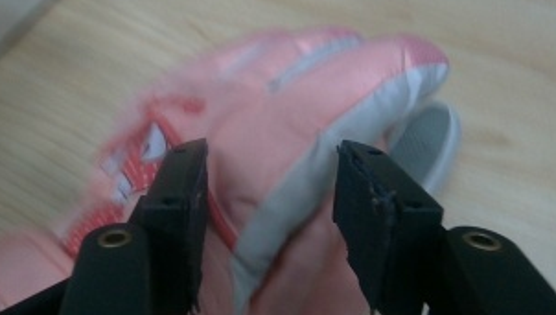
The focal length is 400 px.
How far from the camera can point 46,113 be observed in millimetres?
213

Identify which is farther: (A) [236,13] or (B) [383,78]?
(A) [236,13]

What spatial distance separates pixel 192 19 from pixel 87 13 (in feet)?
0.233

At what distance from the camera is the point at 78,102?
0.712 feet

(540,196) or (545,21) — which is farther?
(545,21)

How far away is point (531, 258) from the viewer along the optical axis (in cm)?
18.4

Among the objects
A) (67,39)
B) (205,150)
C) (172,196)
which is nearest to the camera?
(172,196)

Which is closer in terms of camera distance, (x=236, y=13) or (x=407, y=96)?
(x=407, y=96)

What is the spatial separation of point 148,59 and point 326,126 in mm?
168

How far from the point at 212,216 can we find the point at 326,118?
0.122ft

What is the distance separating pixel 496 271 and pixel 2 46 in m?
0.279

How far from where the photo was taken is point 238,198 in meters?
0.099

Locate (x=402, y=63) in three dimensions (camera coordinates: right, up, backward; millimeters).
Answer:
(32, 25, -109)

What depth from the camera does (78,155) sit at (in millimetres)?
201

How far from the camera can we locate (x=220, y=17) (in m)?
0.250

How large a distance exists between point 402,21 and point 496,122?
0.266 ft

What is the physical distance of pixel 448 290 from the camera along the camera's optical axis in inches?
2.70

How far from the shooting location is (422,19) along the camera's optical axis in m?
0.251

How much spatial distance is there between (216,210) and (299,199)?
21 mm

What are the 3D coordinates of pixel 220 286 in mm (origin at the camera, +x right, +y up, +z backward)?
(-14, -31, -94)

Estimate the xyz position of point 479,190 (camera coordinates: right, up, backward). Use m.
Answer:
(0.094, -0.016, -0.199)

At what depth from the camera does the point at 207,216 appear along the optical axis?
0.313ft

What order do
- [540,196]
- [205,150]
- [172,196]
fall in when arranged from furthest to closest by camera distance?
[540,196] > [205,150] > [172,196]
